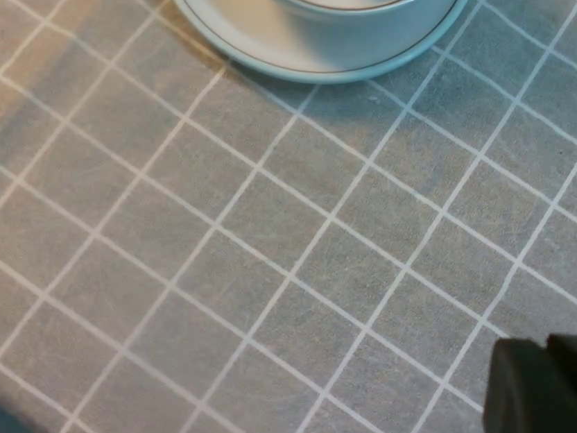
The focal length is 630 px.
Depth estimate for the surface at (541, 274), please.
About 336 millimeters from the camera.
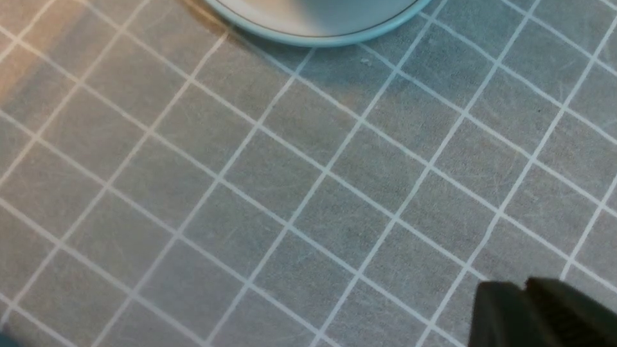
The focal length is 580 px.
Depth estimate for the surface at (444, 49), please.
About 358 millimeters from the camera.
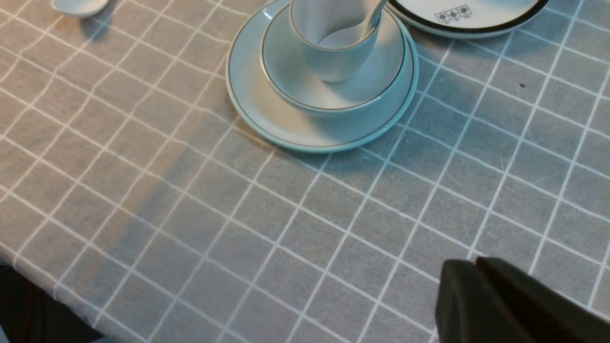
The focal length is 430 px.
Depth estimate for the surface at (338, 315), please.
About 348 millimeters from the camera.
